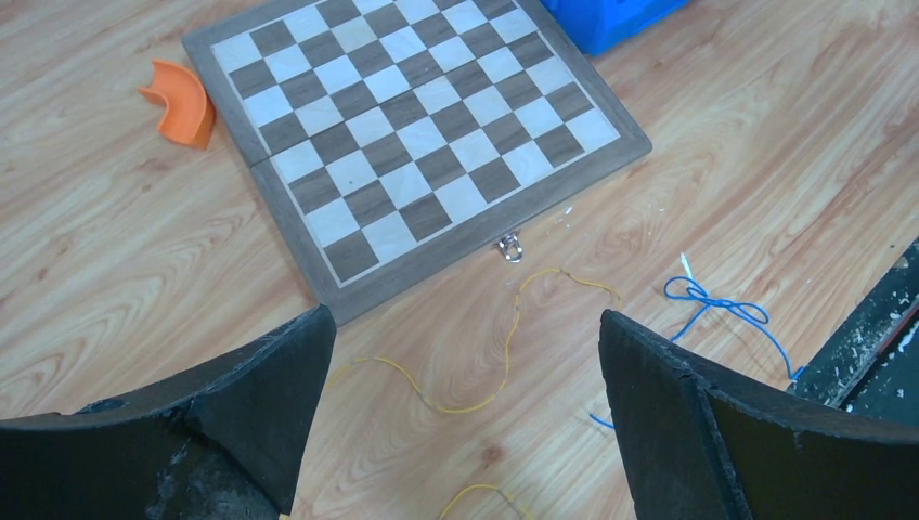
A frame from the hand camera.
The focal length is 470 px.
the blue plastic bin at (598, 22) left-right offset from the jaws (metres; positive means right): +0.106
end effector approach distance the chessboard at (426, 118) (metres): 0.247
sideways move to the small metal clip at (508, 244) (metres; positive means right): +0.033
the chessboard at (426, 118) left or right of hand: left
tool tip to the blue plastic bin at (598, 22) along axis (metres): 0.309
